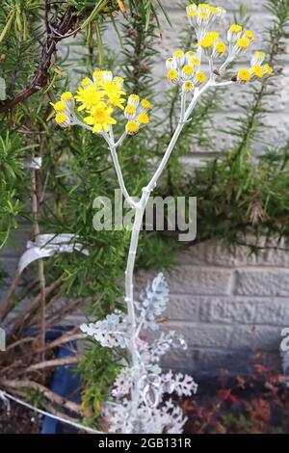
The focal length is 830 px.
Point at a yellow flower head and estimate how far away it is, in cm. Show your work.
Pixel: (100, 118)
Opposite edges: (94, 133), (105, 103)
Apparent size = sqrt((105 - 94)^2 + (133 - 103)^2) = 32 px
Actual size ≈ 2.2 cm
Distance from the camera = focal length * actual size / apparent size = 830 * 2.2 / 32 = 57.1 cm
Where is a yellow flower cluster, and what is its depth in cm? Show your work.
Pixel: (101, 104)
Opposite edges: (51, 103), (149, 106)
Apparent size = sqrt((149 - 51)^2 + (106 - 103)^2) = 98 px
Actual size ≈ 6.9 cm
Distance from the camera = focal length * actual size / apparent size = 830 * 6.9 / 98 = 58.4 cm
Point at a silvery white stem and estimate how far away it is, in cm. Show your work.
Pixel: (135, 238)
Opposite edges: (135, 409), (210, 79)
Apparent size = sqrt((210 - 135)^2 + (409 - 79)^2) = 338 px
Actual size ≈ 27.1 cm
Distance from the camera = focal length * actual size / apparent size = 830 * 27.1 / 338 = 66.5 cm
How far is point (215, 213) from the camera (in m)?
0.904
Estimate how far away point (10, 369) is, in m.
0.854
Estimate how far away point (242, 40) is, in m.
0.580
